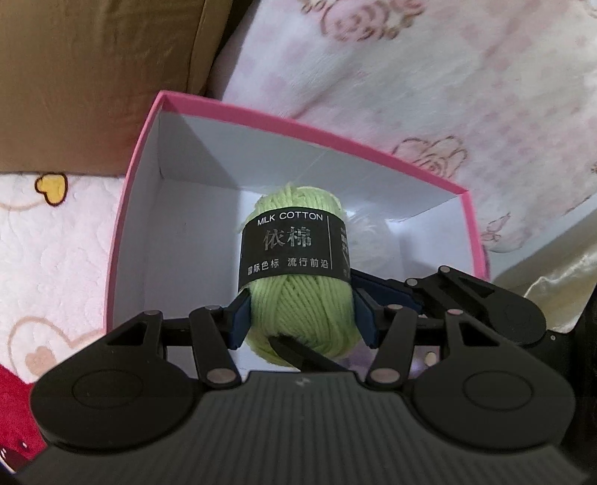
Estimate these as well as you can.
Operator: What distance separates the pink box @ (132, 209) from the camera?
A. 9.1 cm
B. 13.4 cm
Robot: B.
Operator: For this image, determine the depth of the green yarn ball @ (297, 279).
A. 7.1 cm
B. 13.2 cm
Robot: B.
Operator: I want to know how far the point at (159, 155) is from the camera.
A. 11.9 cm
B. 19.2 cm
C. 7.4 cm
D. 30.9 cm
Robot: B.
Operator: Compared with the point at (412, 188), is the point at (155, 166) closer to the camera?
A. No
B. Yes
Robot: B.
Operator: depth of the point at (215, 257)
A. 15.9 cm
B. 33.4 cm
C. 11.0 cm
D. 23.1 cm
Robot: D.
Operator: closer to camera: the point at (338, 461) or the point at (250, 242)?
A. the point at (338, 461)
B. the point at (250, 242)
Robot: A.
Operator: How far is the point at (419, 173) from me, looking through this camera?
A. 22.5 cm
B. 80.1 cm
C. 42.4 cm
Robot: A.
